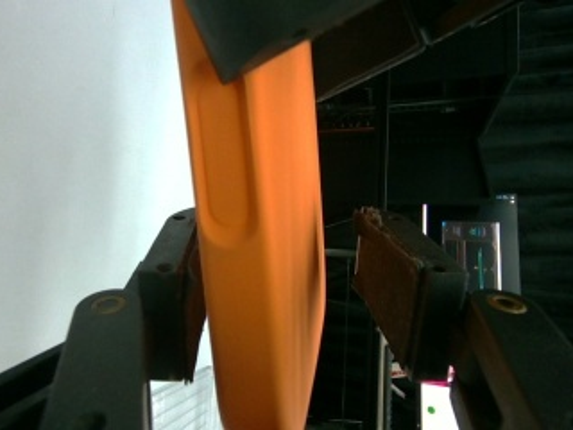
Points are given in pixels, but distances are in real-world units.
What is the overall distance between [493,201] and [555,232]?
526 mm

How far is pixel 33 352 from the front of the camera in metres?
0.169

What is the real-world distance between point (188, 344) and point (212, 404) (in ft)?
0.996

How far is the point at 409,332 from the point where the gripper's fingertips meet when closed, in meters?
0.046

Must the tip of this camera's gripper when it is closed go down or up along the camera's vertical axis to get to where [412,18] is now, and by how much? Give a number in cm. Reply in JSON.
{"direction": "up", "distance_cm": 6.2}

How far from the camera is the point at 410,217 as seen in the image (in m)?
1.656

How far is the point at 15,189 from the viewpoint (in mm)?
160

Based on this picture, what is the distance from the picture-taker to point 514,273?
155.3cm

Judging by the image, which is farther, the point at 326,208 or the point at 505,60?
the point at 326,208

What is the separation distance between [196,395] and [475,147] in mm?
1799

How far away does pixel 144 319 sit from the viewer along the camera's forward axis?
0.216 ft

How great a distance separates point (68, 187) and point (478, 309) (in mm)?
189

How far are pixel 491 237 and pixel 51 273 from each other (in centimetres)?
167.5

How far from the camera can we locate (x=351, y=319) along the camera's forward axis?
1794mm

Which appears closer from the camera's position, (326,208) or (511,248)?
(511,248)

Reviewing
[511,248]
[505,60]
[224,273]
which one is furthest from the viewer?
[511,248]

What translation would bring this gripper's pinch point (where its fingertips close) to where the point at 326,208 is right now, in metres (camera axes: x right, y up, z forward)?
(0.189, 0.036, 1.783)

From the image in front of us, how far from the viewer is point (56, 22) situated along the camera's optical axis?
0.179 metres

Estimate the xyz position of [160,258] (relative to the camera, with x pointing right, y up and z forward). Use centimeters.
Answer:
(-2.5, -0.9, 7.4)

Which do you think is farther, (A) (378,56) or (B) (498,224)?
(B) (498,224)

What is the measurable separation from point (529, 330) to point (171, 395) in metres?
0.271

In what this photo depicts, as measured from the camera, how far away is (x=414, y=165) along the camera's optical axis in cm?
177.4

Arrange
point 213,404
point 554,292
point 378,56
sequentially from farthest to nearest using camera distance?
1. point 554,292
2. point 213,404
3. point 378,56

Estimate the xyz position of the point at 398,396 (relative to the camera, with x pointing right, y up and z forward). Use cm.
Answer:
(44.4, -73.0, 160.0)

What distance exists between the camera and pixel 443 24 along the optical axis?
0.112 meters

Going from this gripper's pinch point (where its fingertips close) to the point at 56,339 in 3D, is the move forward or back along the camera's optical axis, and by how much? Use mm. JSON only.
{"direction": "forward", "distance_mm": 69}

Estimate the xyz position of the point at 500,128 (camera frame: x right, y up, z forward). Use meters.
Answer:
(1.044, 0.427, 2.003)
